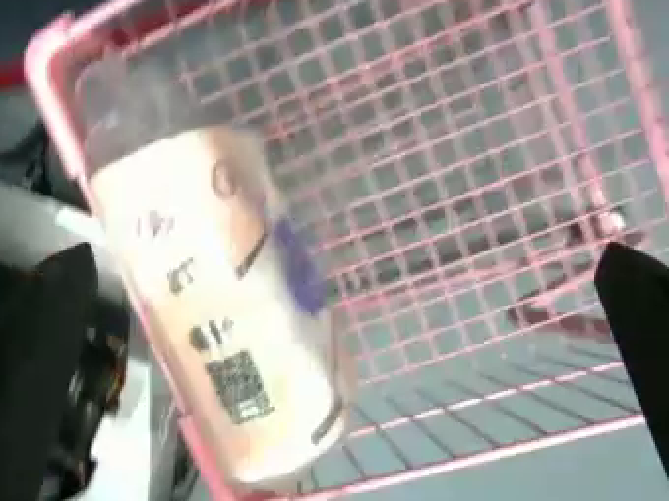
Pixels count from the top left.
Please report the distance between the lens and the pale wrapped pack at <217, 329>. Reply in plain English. From the lens, the pale wrapped pack at <217, 329> is about 331 mm away.
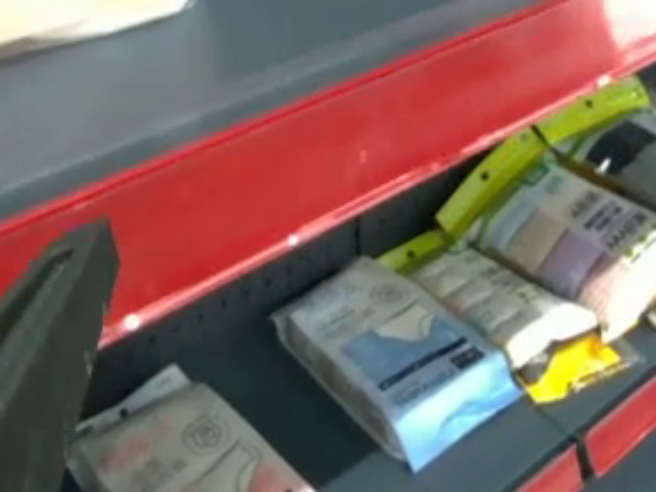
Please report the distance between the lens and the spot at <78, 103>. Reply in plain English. From the lens, the spot at <78, 103> is about 221 mm away.
